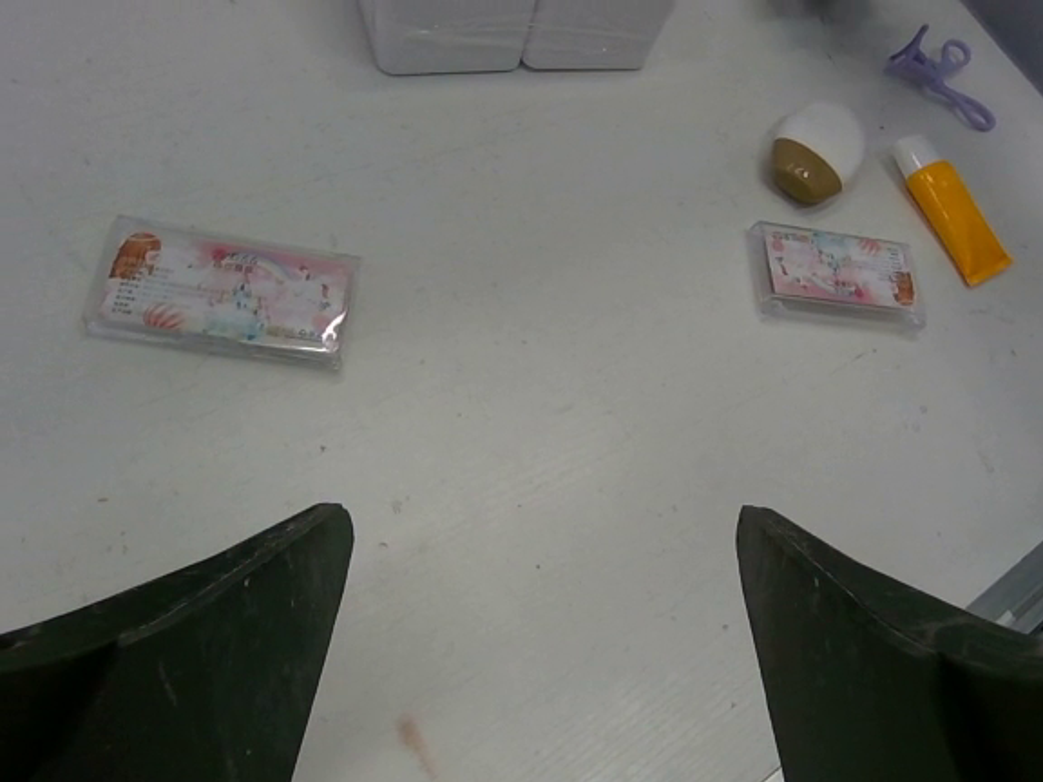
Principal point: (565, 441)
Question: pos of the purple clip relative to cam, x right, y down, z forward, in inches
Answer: [10.7, -11.8, 21.8]

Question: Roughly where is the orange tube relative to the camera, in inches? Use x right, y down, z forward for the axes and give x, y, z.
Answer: [10.3, -7.1, 19.6]

